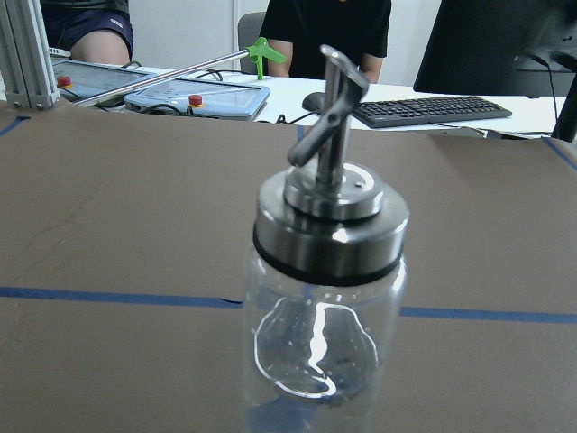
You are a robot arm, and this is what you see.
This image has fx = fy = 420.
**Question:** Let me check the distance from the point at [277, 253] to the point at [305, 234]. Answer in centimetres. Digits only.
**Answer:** 1.3

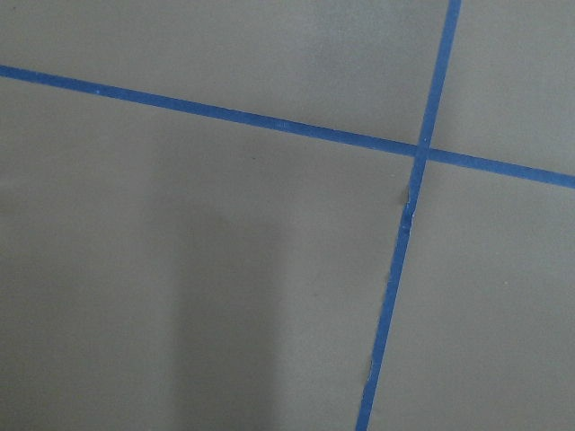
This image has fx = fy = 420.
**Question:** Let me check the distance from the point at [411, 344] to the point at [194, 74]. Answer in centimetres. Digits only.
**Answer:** 30.0

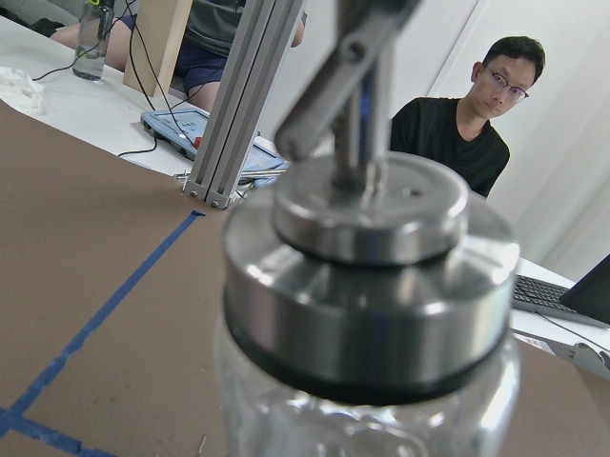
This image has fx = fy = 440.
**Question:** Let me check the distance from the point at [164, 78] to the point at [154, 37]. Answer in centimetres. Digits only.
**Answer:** 11.4

